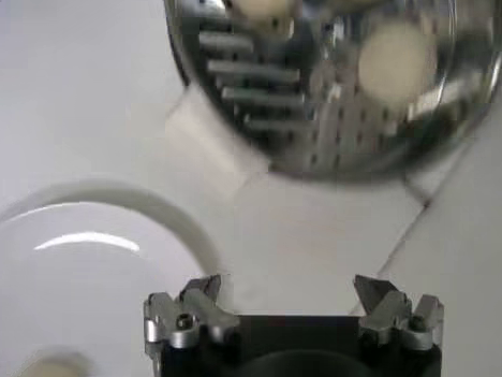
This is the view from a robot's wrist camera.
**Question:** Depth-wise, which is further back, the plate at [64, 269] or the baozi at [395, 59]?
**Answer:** plate

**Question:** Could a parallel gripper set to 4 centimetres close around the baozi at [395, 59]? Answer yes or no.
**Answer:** No

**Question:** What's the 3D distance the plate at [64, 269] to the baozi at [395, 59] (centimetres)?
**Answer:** 44.2

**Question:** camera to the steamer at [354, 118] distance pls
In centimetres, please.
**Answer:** 35.3

